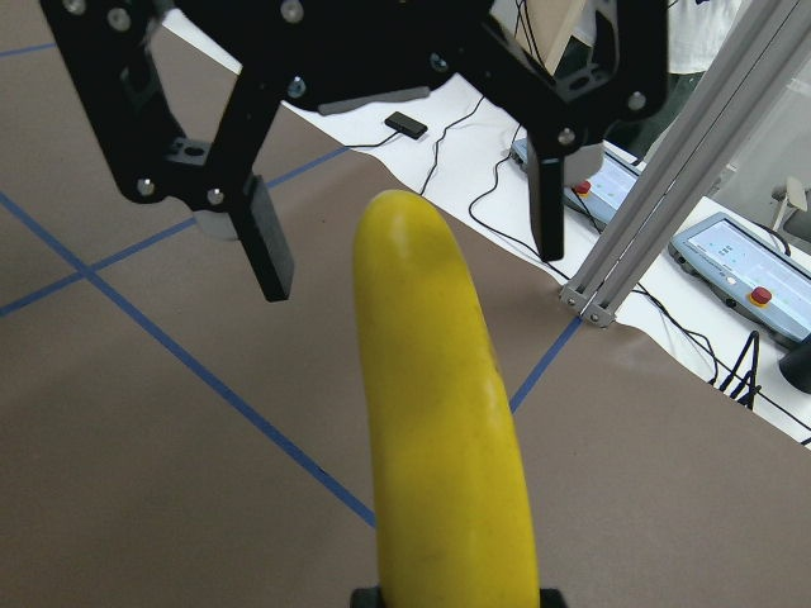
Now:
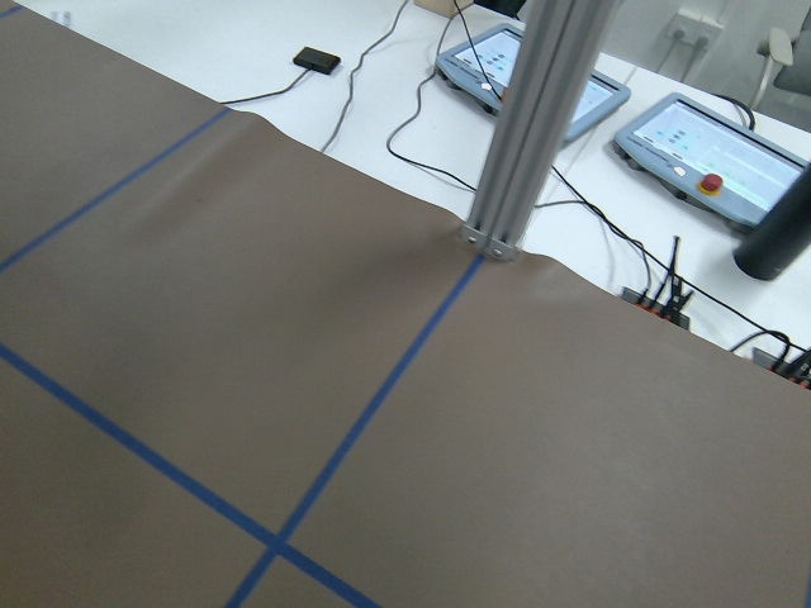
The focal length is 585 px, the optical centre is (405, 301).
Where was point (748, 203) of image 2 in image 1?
[791, 320]
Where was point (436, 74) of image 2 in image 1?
[511, 157]
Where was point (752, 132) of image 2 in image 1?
[789, 258]
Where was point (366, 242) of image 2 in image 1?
[476, 286]
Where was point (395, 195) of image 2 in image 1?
[500, 250]
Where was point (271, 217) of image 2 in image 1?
hidden
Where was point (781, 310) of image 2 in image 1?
out of view
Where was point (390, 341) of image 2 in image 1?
[502, 379]
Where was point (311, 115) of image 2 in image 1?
[400, 171]
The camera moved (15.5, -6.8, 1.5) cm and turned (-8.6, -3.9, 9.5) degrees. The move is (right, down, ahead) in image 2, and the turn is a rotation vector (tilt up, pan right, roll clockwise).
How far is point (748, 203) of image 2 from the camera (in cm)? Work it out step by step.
Match in image 1: (791, 320)
Lens distortion: small
Without the rotation = (791, 320) rotated by (8.6, 3.9, -9.5) degrees = (847, 159)
Parallax in x = 847 − 748 = 99 px
Pixels from centre = 847 − 405 = 442 px
Depth = (focal length × move right − pixels from centre × move ahead) ÷ parallax = (585 × 15.5 − 442 × 1.5) ÷ 99 = (9067.5 − 663) ÷ 99 = 8404.5 ÷ 99 = 84.9 cm
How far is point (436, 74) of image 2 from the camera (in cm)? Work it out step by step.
Match in image 1: (511, 157)
Lens distortion: small
Without the rotation = (511, 157) rotated by (8.6, 3.9, -9.5) degrees = (525, 37)
Parallax in x = 525 − 436 = 89 px
Pixels from centre = 525 − 405 = 120 px
Depth = (focal length × move right − pixels from centre × move ahead) ÷ parallax = (585 × 15.5 − 120 × 1.5) ÷ 89 = (9067.5 − 180) ÷ 89 = 8887.5 ÷ 89 = 99.9 cm
